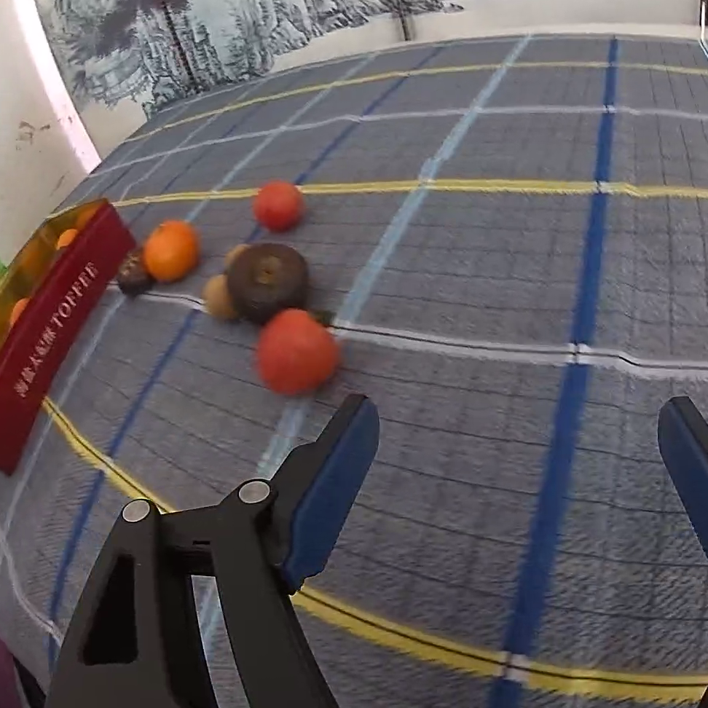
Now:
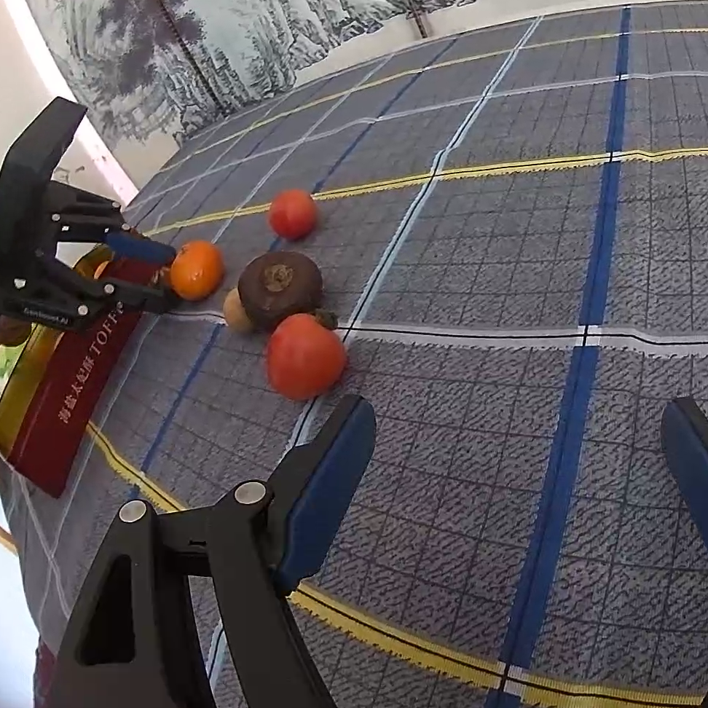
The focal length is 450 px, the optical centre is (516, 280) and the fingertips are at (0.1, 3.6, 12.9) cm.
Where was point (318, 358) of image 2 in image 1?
[312, 356]
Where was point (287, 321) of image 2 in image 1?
[280, 316]
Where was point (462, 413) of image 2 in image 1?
[457, 418]
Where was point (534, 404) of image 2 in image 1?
[528, 413]
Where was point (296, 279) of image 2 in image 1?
[288, 273]
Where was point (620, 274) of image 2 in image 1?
[607, 299]
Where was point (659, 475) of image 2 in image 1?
[643, 481]
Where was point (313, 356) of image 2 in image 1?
[307, 353]
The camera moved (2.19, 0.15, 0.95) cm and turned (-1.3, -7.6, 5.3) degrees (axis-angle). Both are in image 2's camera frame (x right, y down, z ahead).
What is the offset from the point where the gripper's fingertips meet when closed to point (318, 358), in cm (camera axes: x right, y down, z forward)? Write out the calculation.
Match in image 1: (312, 356)
Lens distortion: significant, but it mostly cancels in the depth
Without the rotation = (312, 356) rotated by (1.3, 7.6, -5.3) degrees = (388, 357)
Disparity in x = 388 - 318 = 70 px
Pixels from centre = 388 - 516 = -128 px
Depth = (focal length × move right - pixels from centre × move ahead) / disparity = (450 × 2.19 - (-128) × 0.95) / 70 = (985.5 - (-121.6)) / 70 = 1107.1 / 70 = 15.8 cm
Right of the camera ≈ -7.6 cm
Down from the camera ≈ 3.0 cm
From the fingertips = (right, down, depth) - fingertips = (-7.6, 3.0, 15.8) - (0.1, 3.6, 12.9) = (-7.7, -0.6, 2.9) cm
Between the fingers? no
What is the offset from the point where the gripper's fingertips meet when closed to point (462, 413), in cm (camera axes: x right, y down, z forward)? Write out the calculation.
Match in image 1: (457, 418)
Lens distortion: small
Without the rotation = (457, 418) rotated by (1.3, 7.6, -5.3) degrees = (529, 408)
Disparity in x = 529 - 462 = 67 px
Pixels from centre = 529 - 516 = 13 px
Depth = (focal length × move right - pixels from centre × move ahead) / disparity = (450 × 2.19 - 13 × 0.95) / 67 = (985.5 - 12.35) / 67 = 973.15 / 67 = 14.5 cm
Right of the camera = (x - centre x) × depth / focal length = (462 - 516) × 14.5 / 450 = -1.7 cm
Down from the camera = (y - centre y) × depth / focal length = (413 - 280) × 14.5 / 450 = 4.3 cm
From the fingertips = (right, down, depth) - fingertips = (-1.7, 4.3, 14.5) - (0.1, 3.6, 12.9) = (-1.8, 0.7, 1.6) cm
Between the fingers? maybe
